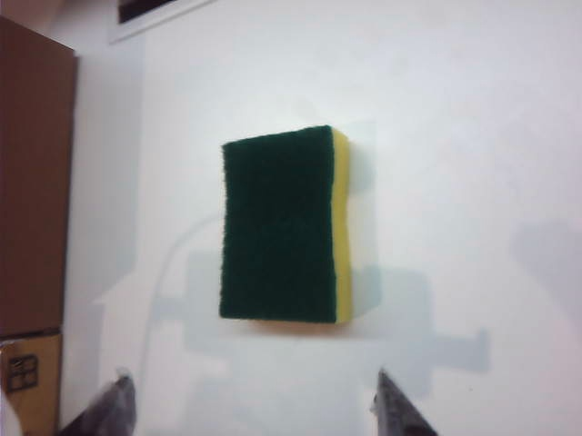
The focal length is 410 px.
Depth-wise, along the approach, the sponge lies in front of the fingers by 12 cm.
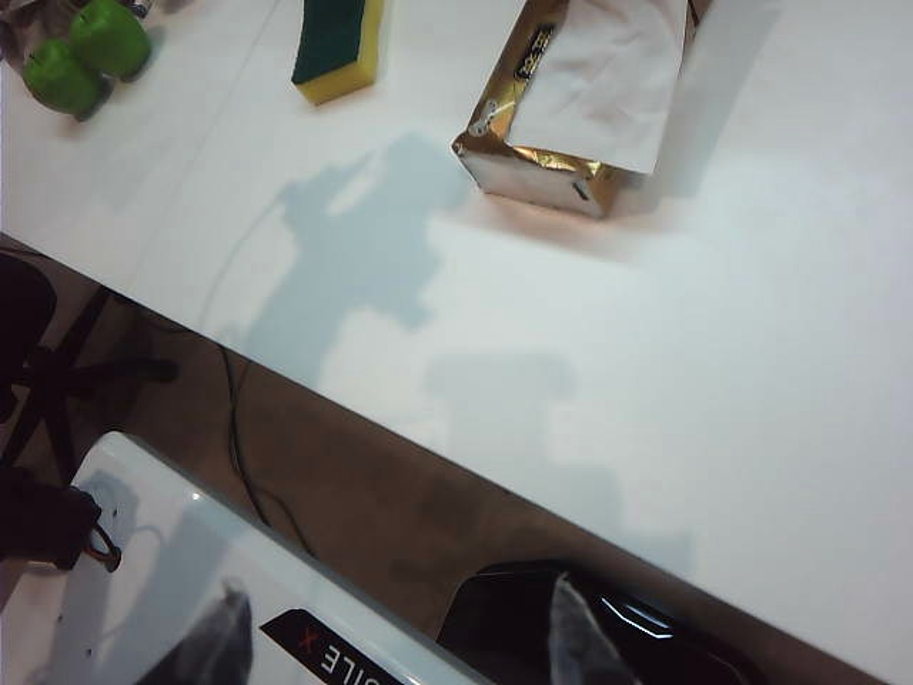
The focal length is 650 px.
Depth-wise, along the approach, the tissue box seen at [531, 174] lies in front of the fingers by 32 cm.
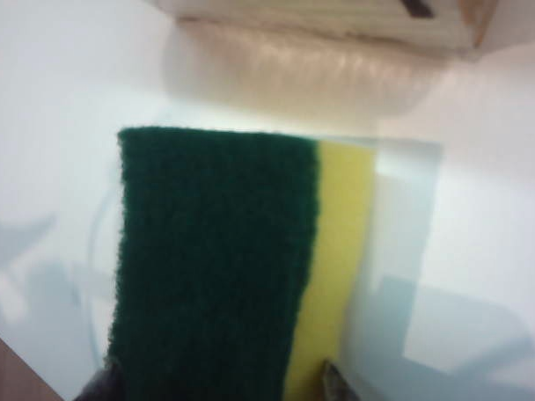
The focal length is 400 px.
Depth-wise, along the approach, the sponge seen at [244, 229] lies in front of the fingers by 2 cm.
